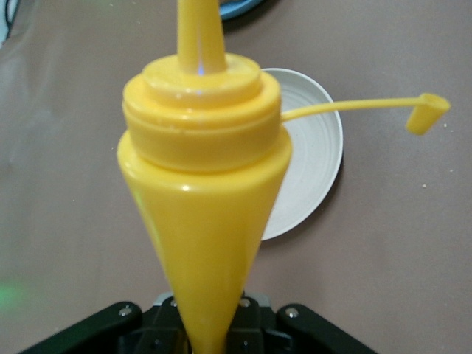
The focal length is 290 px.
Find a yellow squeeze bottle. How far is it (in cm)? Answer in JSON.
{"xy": [205, 147], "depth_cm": 5.7}
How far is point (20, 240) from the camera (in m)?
0.51
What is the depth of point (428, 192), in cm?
24.4
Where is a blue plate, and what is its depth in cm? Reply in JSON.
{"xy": [234, 11], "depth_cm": 38.5}
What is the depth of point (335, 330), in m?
0.10
